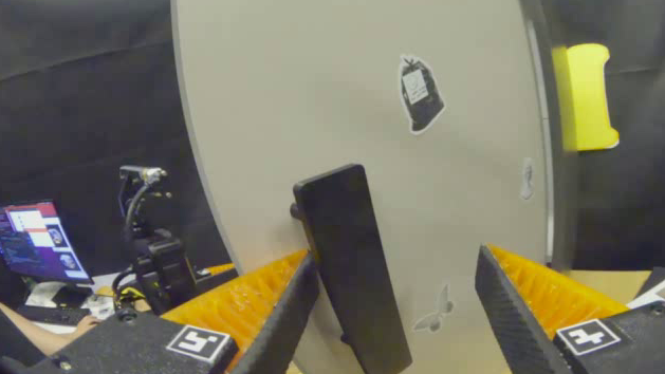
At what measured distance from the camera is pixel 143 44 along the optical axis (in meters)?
0.508

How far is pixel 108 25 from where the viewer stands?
45.7cm

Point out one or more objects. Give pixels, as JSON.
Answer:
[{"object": "monitor", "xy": [23, 240]}]

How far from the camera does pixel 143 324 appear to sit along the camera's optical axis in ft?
0.259

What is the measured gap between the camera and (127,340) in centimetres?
7.1

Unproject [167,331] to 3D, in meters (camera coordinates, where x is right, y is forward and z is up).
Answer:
(-0.045, 0.078, -0.045)

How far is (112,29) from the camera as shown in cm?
46.3

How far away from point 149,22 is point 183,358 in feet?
2.096

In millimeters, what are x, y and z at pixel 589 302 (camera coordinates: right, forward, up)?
(76, 80, -44)

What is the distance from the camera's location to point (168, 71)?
553mm

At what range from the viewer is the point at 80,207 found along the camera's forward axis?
0.537 metres

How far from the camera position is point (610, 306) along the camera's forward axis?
0.244ft

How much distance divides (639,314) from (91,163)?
2.317 feet
